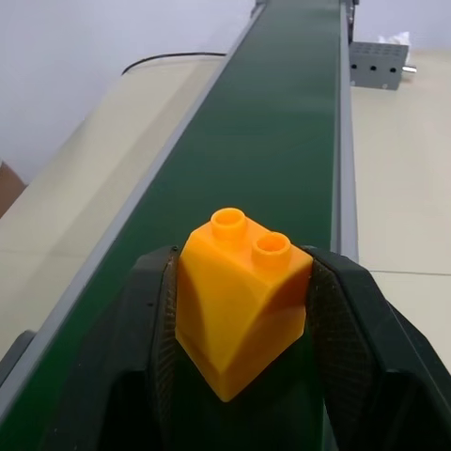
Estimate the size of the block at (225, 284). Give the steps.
Real size ≈ 3.8 cm
Opposite edges: (186, 242), (285, 349)
Size in the image = √((285 − 186)² + (349 − 242)²) = 146 px
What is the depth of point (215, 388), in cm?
9.2
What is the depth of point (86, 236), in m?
0.265
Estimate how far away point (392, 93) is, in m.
0.385
